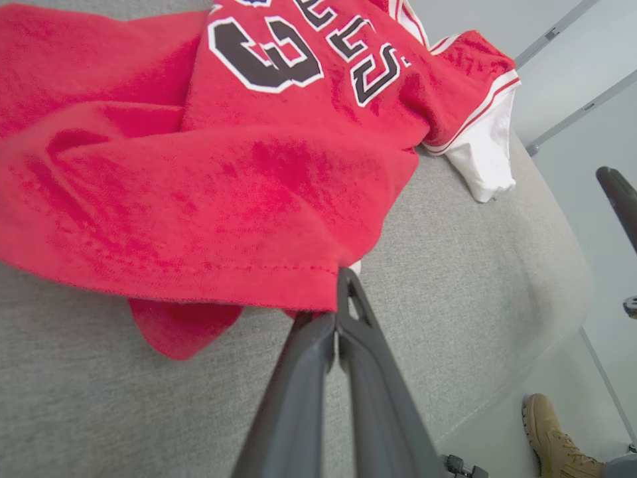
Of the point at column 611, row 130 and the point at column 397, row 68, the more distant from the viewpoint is the point at column 611, row 130.
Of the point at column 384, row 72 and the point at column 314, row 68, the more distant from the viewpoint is the point at column 384, row 72.
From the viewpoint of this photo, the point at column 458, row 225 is 11.9 inches away.
